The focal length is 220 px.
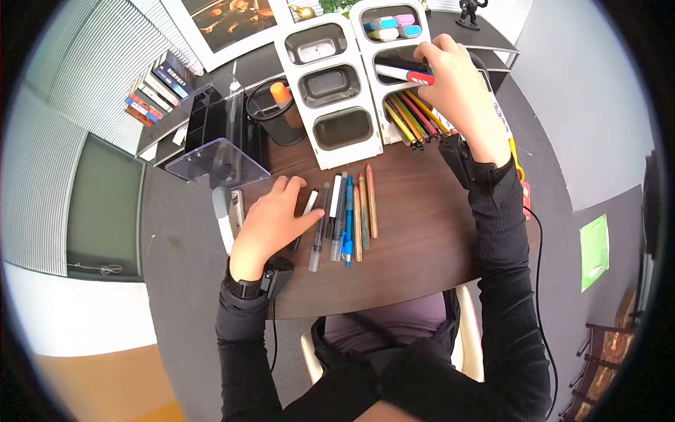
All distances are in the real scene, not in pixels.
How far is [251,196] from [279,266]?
0.154 m

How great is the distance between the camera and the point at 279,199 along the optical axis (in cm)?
27.9

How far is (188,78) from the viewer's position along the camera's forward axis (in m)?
0.799

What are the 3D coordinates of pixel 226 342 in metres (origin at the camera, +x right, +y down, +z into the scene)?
(-0.157, 0.210, 0.253)

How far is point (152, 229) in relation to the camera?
130.3cm

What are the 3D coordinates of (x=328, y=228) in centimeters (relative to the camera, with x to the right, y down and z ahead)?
(-0.2, 3.5, 33.2)

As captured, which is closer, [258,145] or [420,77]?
[420,77]

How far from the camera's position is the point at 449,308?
480mm

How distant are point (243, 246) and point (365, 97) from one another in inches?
10.08

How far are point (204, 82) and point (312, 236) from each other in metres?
1.039

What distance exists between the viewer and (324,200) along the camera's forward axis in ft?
1.128

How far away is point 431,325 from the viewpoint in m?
0.417

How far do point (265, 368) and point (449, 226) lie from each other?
0.374 meters

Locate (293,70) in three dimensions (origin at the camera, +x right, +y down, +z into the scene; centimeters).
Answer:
(-4.9, -18.0, 24.4)

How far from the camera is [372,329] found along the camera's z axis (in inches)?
16.20

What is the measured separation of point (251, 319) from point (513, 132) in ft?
5.319

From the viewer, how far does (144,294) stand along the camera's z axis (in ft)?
3.953

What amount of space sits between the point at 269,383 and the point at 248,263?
0.732ft

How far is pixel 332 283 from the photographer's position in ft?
1.039
